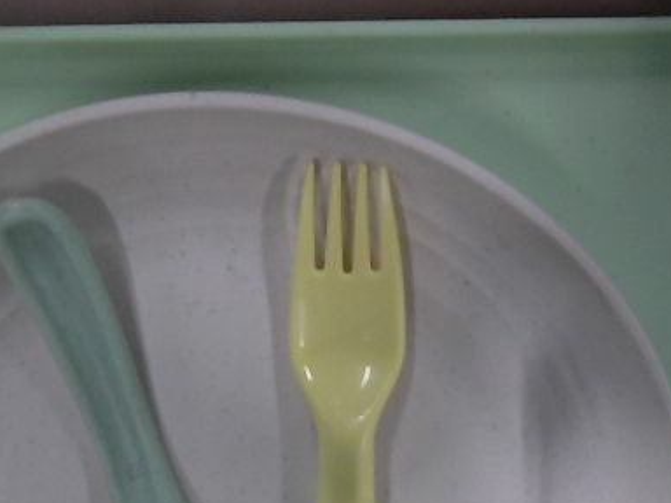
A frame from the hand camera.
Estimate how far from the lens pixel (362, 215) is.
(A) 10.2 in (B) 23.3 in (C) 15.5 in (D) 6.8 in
(D)
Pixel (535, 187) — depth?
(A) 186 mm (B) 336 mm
(A)
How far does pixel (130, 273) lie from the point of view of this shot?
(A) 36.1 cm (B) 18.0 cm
(B)
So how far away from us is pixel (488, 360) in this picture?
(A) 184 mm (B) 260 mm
(A)
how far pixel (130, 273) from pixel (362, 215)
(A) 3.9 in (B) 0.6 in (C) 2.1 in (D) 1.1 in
(C)
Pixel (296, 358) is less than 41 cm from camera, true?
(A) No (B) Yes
(B)
